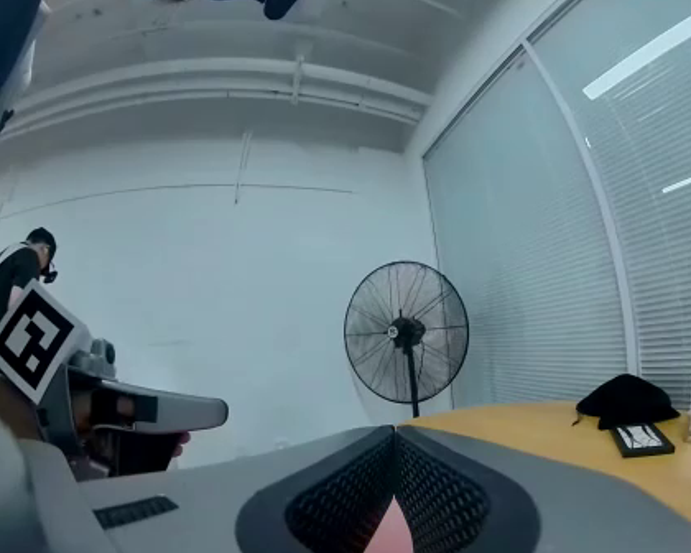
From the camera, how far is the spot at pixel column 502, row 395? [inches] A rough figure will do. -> 38 in.
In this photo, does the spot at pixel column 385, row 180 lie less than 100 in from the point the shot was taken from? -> Yes.
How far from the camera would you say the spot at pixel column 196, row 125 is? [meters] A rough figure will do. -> 1.81 m.
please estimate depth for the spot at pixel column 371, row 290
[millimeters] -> 1364 mm.
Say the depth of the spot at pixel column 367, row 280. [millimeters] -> 1364 mm.
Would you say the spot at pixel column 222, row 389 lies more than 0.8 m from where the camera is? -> Yes.
